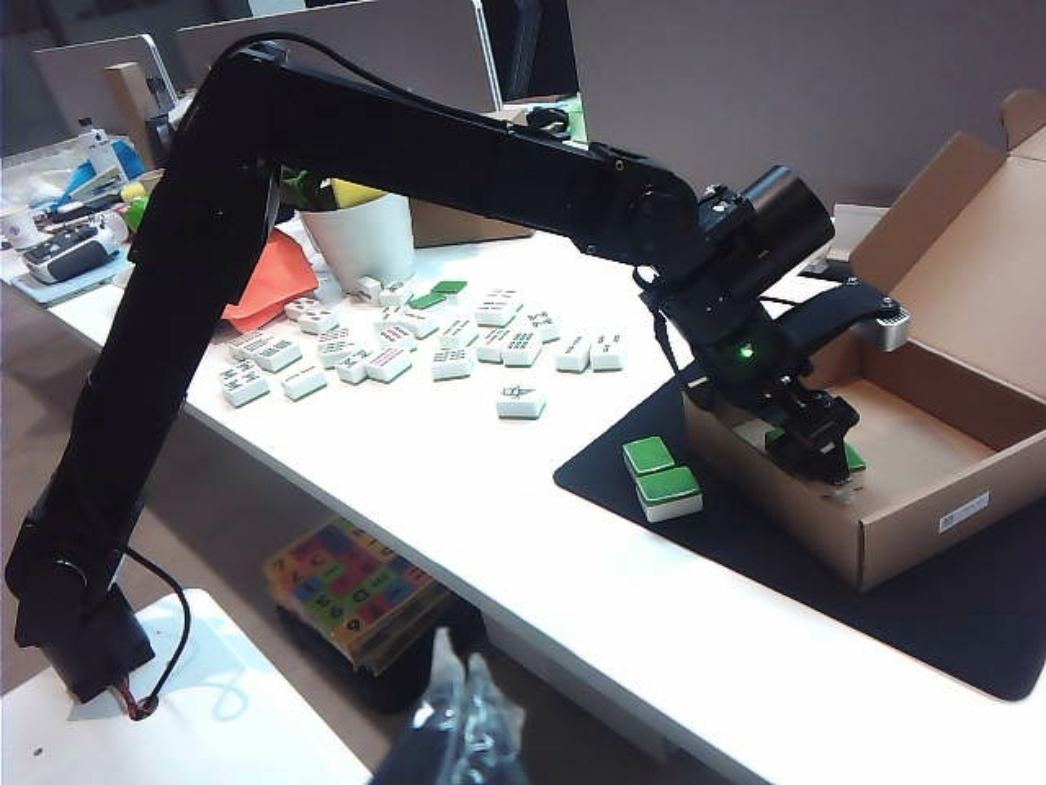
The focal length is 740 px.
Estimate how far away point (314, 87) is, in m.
0.384
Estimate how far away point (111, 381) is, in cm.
43.1
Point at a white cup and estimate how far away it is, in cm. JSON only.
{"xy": [365, 237], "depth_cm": 103.9}
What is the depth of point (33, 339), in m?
3.170
